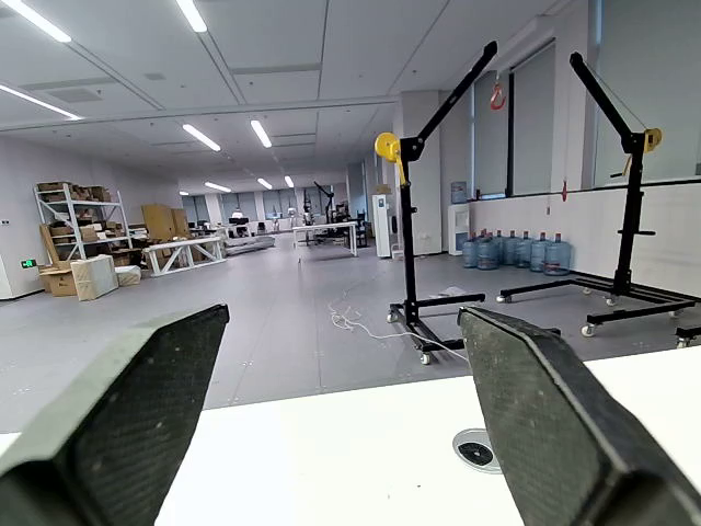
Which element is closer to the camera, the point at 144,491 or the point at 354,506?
the point at 144,491

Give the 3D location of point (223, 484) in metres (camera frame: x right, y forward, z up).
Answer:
(-0.113, 0.298, -0.177)

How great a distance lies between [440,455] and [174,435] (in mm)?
296

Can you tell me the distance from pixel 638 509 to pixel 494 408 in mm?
36

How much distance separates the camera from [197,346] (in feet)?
0.26

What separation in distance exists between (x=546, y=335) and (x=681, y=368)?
0.52m

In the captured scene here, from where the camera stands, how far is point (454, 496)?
26.6 cm

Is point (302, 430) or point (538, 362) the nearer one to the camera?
point (538, 362)

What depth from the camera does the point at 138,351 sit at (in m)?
0.06

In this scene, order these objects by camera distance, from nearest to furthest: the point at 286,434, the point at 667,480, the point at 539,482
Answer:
the point at 667,480, the point at 539,482, the point at 286,434

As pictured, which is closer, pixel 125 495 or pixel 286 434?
pixel 125 495

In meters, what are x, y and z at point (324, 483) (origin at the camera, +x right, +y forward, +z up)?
(-0.022, 0.290, -0.171)

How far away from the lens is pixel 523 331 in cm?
6.9

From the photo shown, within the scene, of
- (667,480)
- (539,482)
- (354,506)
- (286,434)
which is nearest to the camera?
(667,480)

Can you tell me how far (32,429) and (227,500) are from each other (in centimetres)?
29.0

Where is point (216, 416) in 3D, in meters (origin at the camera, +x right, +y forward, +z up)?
(-0.161, 0.400, -0.155)

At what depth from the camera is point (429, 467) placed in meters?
0.30

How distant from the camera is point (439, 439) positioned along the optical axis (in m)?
0.33

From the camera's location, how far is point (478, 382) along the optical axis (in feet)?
0.29

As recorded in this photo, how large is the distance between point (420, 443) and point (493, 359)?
285 mm

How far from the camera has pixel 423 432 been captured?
341 mm

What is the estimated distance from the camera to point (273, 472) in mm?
307

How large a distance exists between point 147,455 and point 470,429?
341 millimetres
